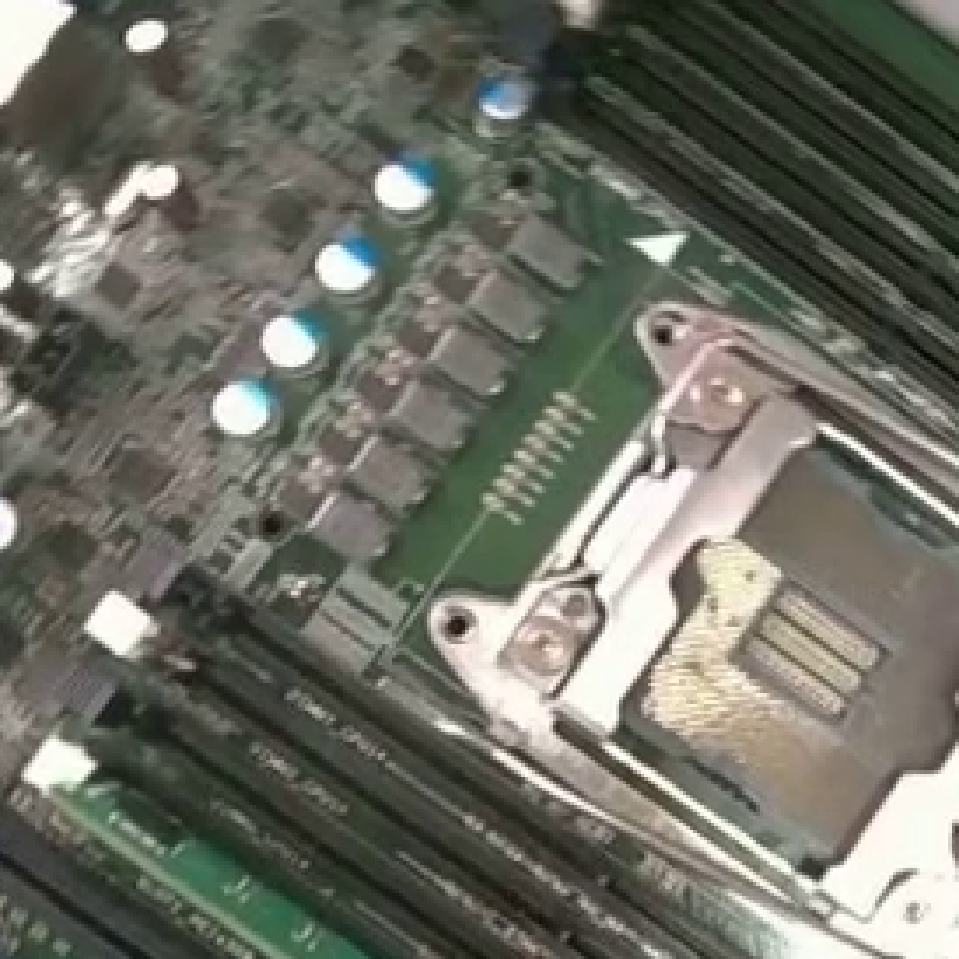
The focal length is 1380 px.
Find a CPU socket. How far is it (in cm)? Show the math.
Pixel: (813, 645)
Endpoints: (675, 854), (946, 429)
Size in the image = sqrt((946 - 675)**2 + (854 - 429)**2) = 504 px
Actual size ~ 8.0 cm
Depth = focal length * actual size / size in the image = 1380 * 8.0 / 504 = 21.9 cm
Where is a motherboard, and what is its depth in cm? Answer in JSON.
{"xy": [572, 537], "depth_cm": 21.4}
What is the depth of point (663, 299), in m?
0.22
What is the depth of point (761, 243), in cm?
21.3
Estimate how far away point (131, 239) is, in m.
0.21
